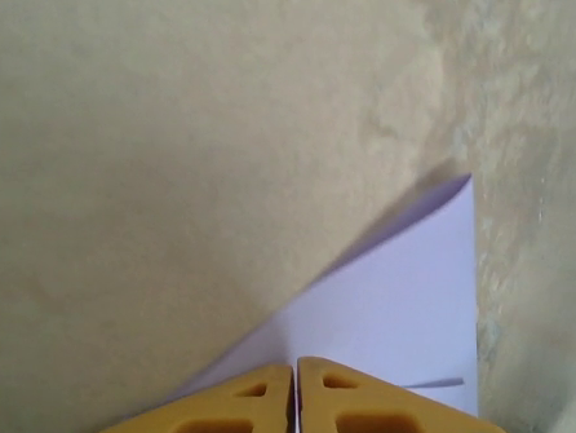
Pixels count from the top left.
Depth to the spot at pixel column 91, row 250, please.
64 millimetres
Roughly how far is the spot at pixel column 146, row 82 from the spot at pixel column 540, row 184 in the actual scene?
136 millimetres
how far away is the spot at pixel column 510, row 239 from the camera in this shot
152 millimetres
